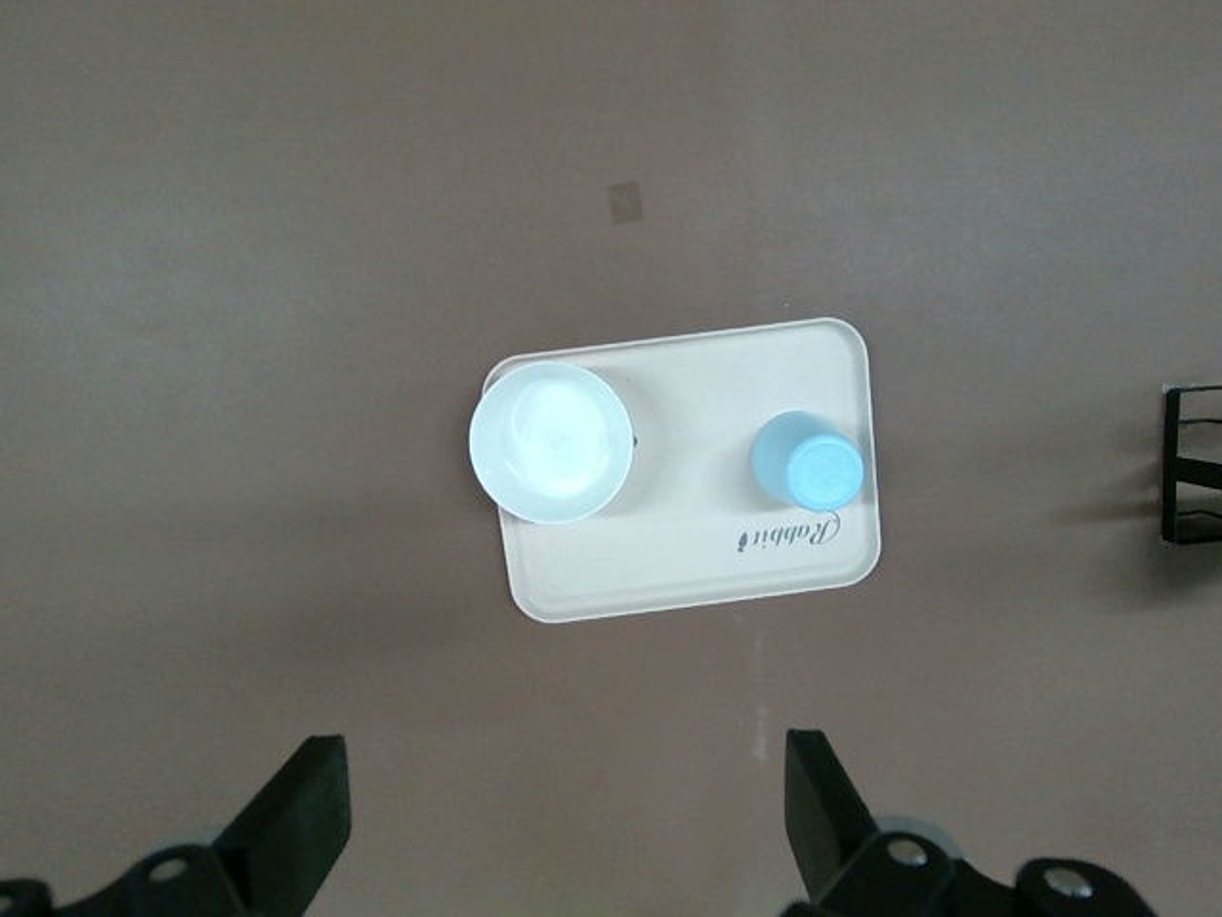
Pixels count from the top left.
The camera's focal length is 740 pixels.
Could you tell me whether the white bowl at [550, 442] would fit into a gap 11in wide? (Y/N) Y
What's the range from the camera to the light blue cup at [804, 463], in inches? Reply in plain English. The light blue cup at [804, 463] sits 20.2in from the camera.
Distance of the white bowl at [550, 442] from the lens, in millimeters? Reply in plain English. Seen from the camera, the white bowl at [550, 442] lies at a depth of 577mm.
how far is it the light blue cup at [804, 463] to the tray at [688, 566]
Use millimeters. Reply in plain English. The distance from the light blue cup at [804, 463] to the tray at [688, 566] is 148mm.
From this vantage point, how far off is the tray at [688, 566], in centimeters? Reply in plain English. From where the picture was taken, the tray at [688, 566] is about 61.3cm away.
